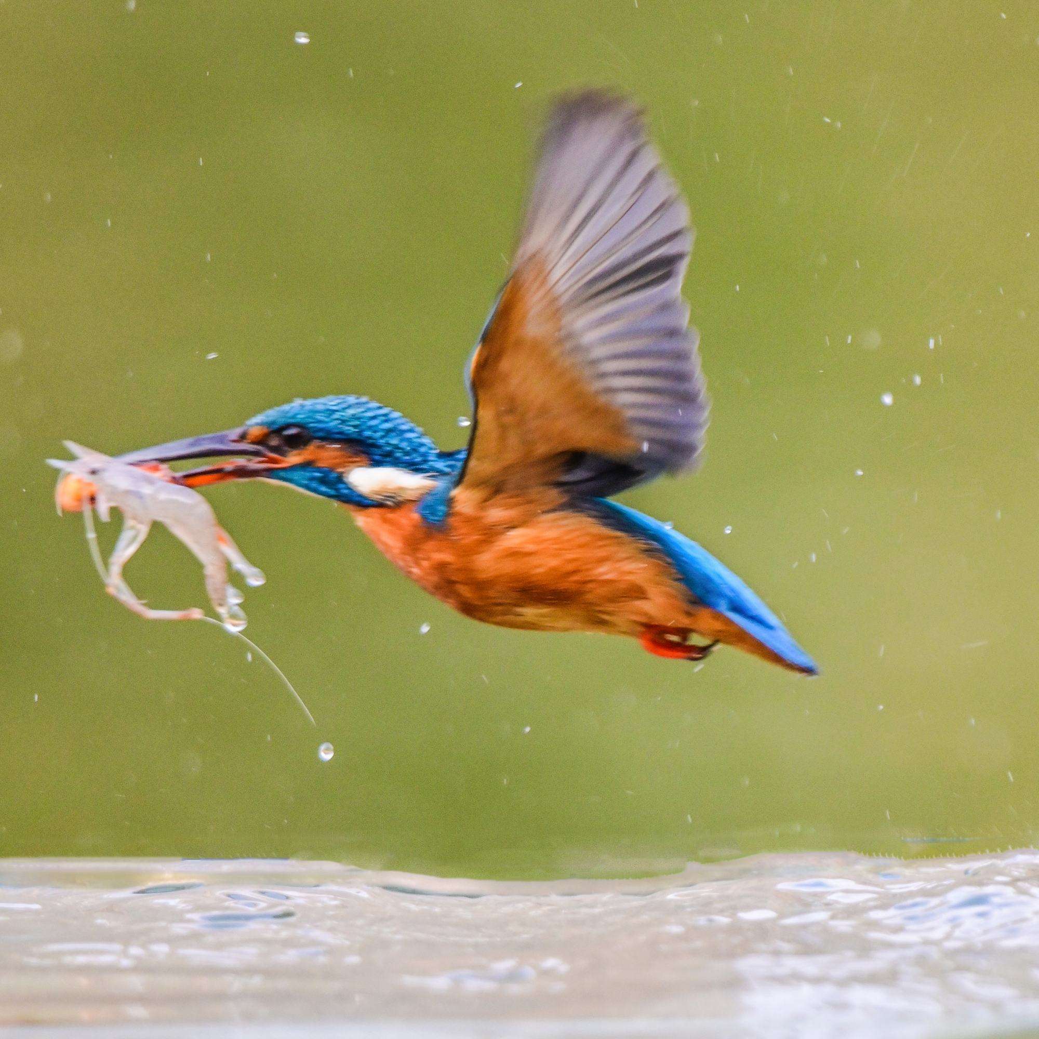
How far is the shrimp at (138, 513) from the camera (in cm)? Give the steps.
Edge pixels: (57, 492), (264, 580)
True size ≈ 4.9 cm
Size in the image = √((264 − 57)² + (580 − 492)²) = 225 px
Focal length ≈ 26140 px
Depth = focal length × true size ÷ size in the image = 26140 × 4.9 ÷ 225 = 569.3 cm
